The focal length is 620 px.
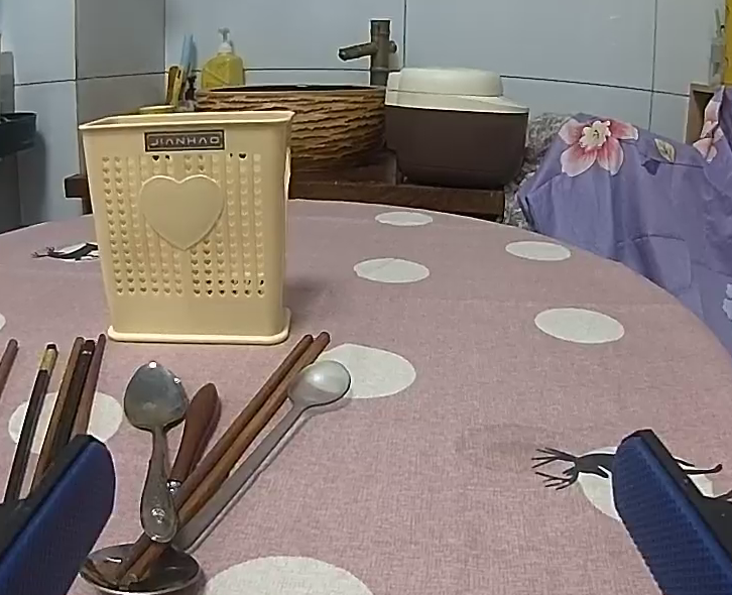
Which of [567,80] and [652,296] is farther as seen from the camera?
[567,80]

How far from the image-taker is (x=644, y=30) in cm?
124.0

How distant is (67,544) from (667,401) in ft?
1.171

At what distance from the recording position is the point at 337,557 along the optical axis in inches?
9.48

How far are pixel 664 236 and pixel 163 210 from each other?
76.4 cm

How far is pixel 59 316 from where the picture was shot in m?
0.461

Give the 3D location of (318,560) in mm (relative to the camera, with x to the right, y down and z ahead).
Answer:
(-19, 108, 238)

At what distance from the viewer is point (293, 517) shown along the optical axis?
0.263 m

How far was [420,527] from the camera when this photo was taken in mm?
258

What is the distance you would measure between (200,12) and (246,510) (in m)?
1.377

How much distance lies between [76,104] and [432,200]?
69.9 centimetres

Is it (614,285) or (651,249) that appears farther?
(651,249)

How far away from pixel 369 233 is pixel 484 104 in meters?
0.341

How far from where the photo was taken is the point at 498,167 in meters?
0.948

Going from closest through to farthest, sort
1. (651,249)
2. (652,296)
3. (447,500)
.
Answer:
(447,500), (652,296), (651,249)

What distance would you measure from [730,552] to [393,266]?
52.5 centimetres

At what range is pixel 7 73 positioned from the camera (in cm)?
103.0

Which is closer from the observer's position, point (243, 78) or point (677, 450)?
point (677, 450)

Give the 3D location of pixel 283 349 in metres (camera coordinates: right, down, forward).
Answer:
(-0.056, 0.036, 0.425)

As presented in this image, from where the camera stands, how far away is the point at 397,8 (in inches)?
51.08

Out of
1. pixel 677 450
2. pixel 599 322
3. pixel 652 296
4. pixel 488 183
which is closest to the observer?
pixel 677 450

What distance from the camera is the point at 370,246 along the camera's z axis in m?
0.654

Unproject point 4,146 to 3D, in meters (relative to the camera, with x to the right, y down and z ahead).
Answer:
(-0.638, -0.257, 0.936)
